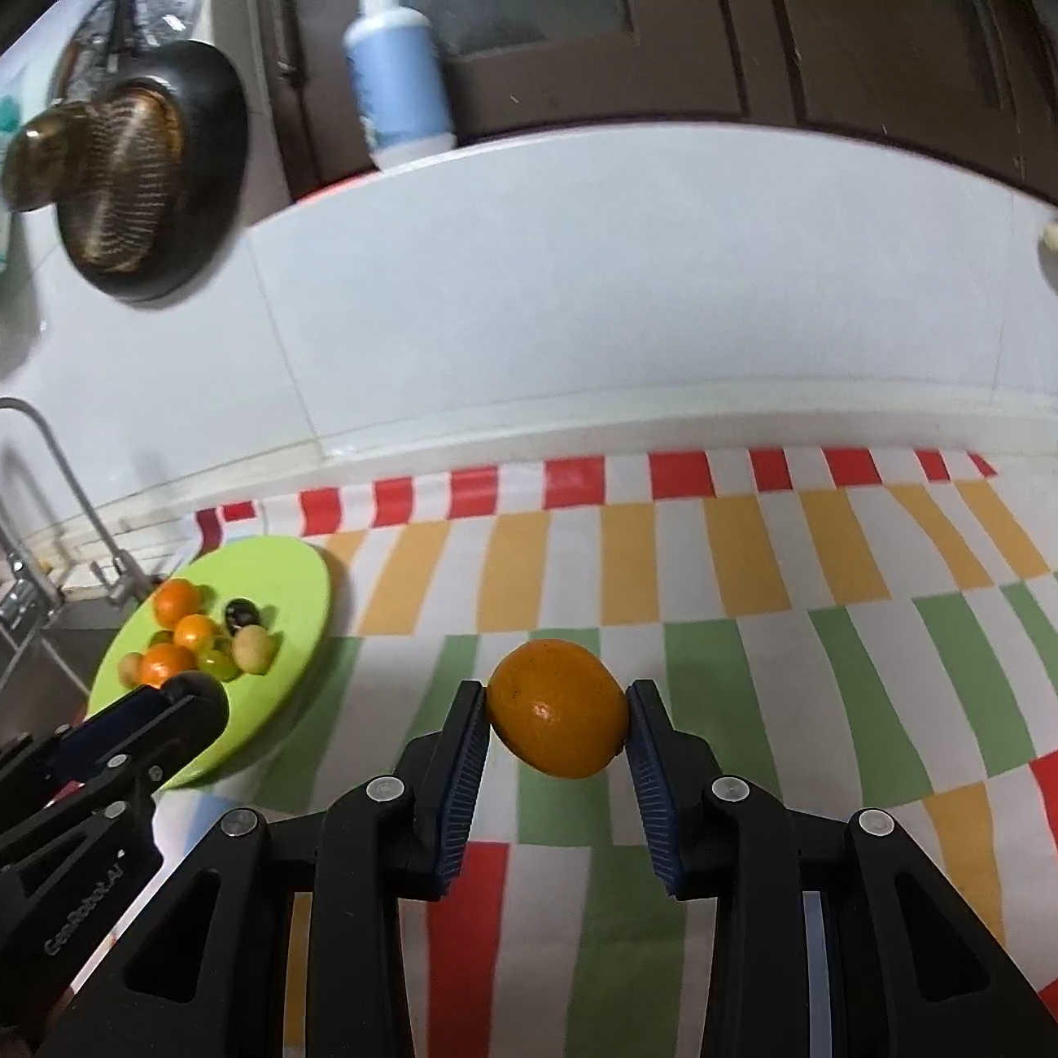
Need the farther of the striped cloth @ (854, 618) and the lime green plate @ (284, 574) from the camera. lime green plate
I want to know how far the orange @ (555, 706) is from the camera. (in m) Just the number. 0.102
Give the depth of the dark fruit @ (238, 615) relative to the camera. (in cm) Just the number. 26.8
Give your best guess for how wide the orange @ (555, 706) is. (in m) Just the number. 0.033
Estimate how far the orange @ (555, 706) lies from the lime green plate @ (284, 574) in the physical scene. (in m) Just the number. 0.285
